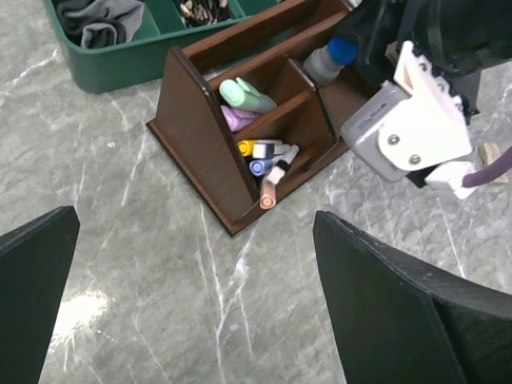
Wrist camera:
the dark brown wooden desk organiser @ (190, 127) fingertip range (mm): 217
the pale green marker @ (237, 92) along-axis offset from fingertips (mm): 162
the pale green marker @ (237, 92) horizontal side vs hand: right
